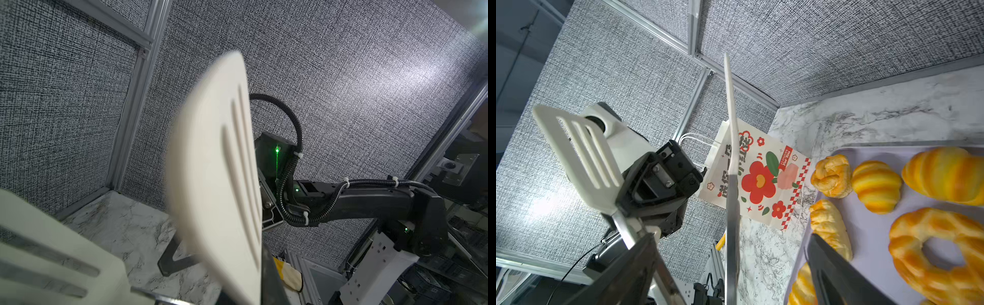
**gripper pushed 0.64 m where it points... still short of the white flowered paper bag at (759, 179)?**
no

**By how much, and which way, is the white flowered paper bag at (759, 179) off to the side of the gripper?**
0.07 m right

